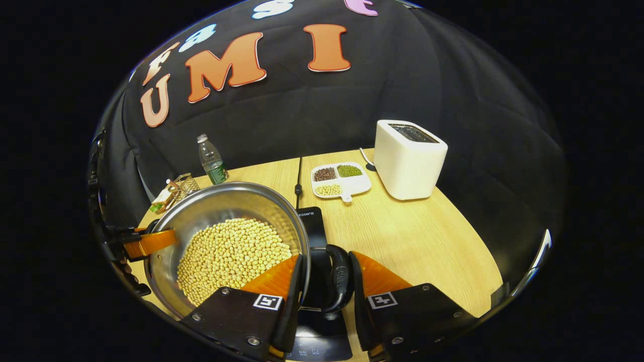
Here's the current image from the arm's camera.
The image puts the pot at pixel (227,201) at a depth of 0.239m.
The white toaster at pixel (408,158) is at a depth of 0.288m.
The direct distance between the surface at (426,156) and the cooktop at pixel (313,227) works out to 0.276m.
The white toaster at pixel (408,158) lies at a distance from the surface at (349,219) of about 0.198m.
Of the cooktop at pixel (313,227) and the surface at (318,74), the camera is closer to the cooktop at pixel (313,227).
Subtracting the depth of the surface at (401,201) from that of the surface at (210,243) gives -0.165m.
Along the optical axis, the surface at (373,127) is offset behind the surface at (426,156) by 0.367m.
